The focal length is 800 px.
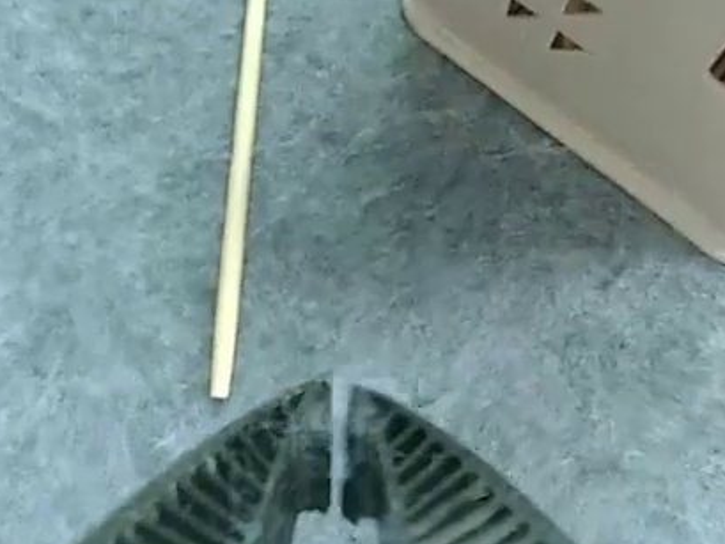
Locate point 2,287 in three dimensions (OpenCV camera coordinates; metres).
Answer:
(-0.097, 0.004, 0.220)

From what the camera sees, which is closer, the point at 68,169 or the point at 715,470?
the point at 715,470

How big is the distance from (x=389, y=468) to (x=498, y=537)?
0.064 feet

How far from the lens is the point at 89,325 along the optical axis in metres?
0.217

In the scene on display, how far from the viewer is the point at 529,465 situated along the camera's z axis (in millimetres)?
208

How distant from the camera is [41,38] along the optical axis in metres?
0.247

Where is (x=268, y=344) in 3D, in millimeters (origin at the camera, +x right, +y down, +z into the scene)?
(-25, 20, 217)

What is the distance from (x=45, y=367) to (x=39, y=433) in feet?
0.056

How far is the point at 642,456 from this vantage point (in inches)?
8.27

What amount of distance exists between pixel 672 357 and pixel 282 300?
10.9 cm

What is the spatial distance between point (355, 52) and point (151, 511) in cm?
18.2

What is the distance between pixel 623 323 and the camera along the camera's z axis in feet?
0.731

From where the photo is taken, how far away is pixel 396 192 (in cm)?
23.4

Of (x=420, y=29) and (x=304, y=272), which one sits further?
(x=420, y=29)

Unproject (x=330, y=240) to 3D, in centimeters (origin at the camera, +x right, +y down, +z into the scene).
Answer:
(-0.9, -0.9, 22.8)

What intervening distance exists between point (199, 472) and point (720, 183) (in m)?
0.164

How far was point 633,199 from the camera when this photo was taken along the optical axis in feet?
0.774

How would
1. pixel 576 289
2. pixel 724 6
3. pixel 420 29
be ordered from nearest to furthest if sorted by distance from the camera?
pixel 724 6 < pixel 576 289 < pixel 420 29

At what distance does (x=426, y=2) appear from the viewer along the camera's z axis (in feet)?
0.804

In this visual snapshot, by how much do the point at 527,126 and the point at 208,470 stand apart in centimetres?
17.0

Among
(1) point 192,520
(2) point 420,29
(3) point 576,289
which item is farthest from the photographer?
(2) point 420,29

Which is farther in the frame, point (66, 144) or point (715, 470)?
point (66, 144)

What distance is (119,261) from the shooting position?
22.3cm
